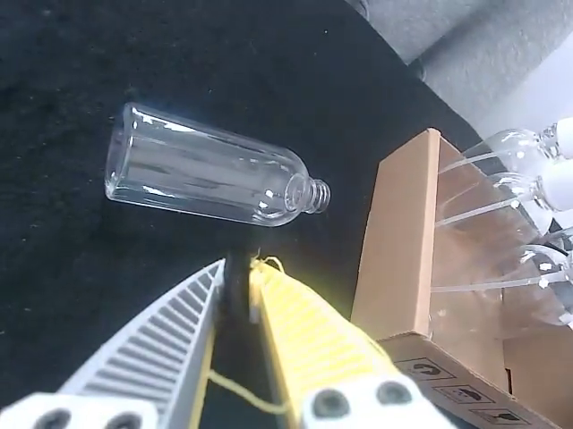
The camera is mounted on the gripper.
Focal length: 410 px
How distant is the cardboard box at <407, 259> from the spot at pixel <130, 314>?
(A) 0.659 m (B) 1.426 m (C) 0.305 m (D) 0.141 m
(D) 0.141 m
How distant is the spot at pixel <29, 196> from the spot at pixel <146, 93>?
(A) 0.019 m (B) 0.009 m (C) 0.086 m (D) 0.041 m
(C) 0.086 m
How distant is the spot at pixel <493, 40> from the spot at pixel <192, 88>?
(A) 0.628 m (B) 0.291 m (C) 0.428 m (D) 0.198 m
(C) 0.428 m
How distant is the spot at pixel <571, 168> from the spot at pixel <312, 56>?
(A) 0.148 m (B) 0.208 m (C) 0.292 m
(B) 0.208 m
When you look at this photo, can you tell me which of the two, the spot at pixel <192, 88> or the spot at pixel <571, 168>, is positioned farther away from the camera that took it?
(A) the spot at pixel <571, 168> (B) the spot at pixel <192, 88>
(B) the spot at pixel <192, 88>
Which of the cardboard box at <407, 259> and the spot at pixel <312, 56> is at the greater distance from the camera?
(A) the cardboard box at <407, 259> (B) the spot at pixel <312, 56>
(B) the spot at pixel <312, 56>
Can you tell how far the spot at pixel <493, 40> is from the camera?
(A) 0.501 m (B) 0.246 m
(A) 0.501 m
